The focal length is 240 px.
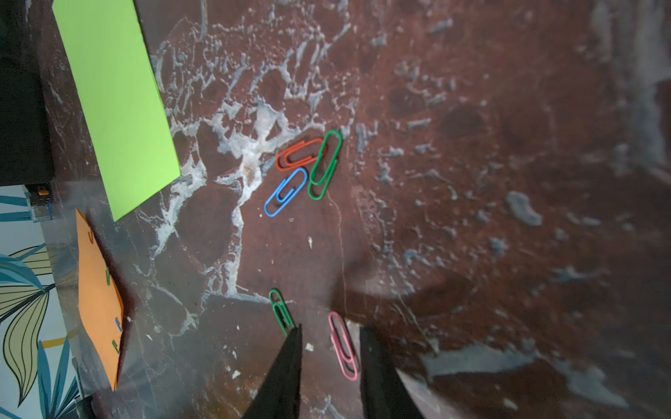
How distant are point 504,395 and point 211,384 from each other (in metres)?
0.193

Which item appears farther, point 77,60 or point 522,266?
point 77,60

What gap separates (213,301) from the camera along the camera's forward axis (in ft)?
0.524

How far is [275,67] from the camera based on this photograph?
0.103 m

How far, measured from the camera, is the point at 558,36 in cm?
5.6

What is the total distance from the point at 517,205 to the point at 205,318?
0.626 feet

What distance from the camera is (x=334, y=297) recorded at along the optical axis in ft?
0.341

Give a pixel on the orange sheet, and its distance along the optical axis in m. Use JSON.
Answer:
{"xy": [99, 290], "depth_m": 0.302}

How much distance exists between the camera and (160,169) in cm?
17.2

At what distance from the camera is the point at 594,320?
0.197 ft

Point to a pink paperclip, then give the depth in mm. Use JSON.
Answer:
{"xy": [343, 344], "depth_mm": 105}

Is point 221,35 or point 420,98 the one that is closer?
point 420,98

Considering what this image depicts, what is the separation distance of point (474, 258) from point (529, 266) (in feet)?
0.043

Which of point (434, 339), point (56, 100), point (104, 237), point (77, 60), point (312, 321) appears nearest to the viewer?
point (434, 339)

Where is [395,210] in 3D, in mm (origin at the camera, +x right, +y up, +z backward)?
(23, -1, -83)

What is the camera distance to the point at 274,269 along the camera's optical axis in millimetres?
122

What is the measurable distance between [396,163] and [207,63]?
4.52 inches

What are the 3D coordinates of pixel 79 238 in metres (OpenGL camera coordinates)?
(-0.334, -0.040, -0.314)

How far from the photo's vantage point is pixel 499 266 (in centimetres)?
6.9
